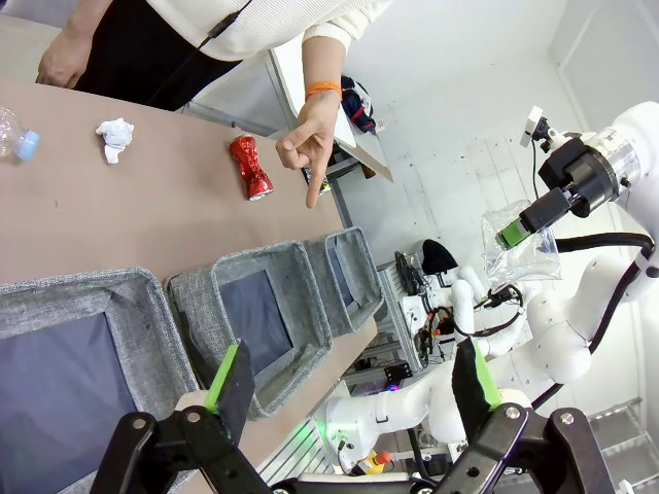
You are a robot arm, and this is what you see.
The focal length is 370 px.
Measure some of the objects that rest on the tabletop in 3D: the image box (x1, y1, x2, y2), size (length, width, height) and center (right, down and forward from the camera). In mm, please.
- crumpled white paper: [96, 118, 134, 165], [58, 30, 39], [-288, -143, 432] mm

